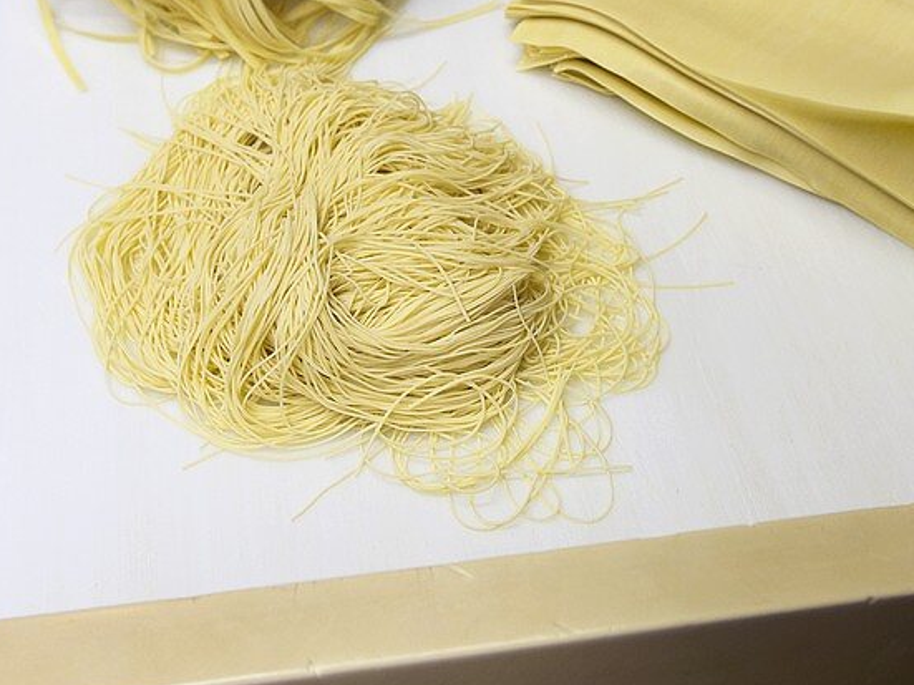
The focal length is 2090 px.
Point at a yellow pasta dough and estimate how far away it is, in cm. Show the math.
Position in the image: (369, 292)
Edges: (102, 204), (642, 380)
Span in the image = √((642 - 102)² + (380 - 204)²) = 568 px
Physical span ≈ 27.1 cm
Depth = focal length · physical span / span in the image = 2090 · 27.1 / 568 = 99.7 cm
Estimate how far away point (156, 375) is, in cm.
97.6
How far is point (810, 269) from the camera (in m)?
1.03
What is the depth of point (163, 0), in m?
1.13
